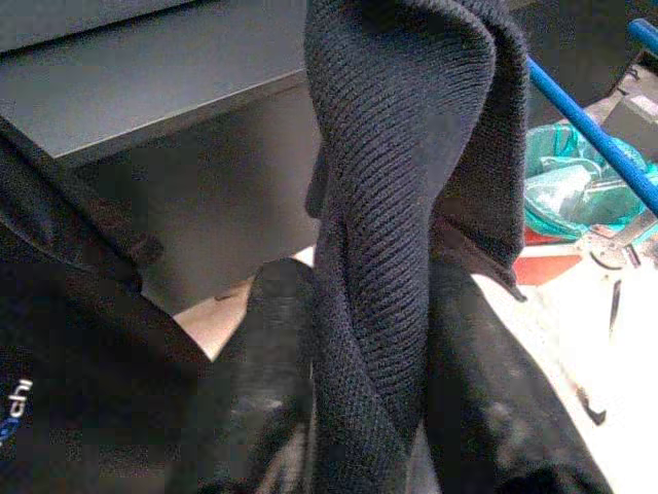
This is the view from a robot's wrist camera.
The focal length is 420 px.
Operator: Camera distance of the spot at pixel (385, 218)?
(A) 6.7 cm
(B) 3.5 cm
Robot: (A) 6.7 cm
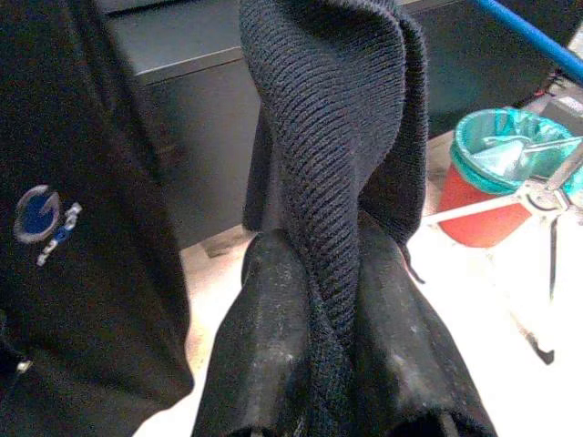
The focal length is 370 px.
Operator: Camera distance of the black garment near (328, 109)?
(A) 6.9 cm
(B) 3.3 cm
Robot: (A) 6.9 cm
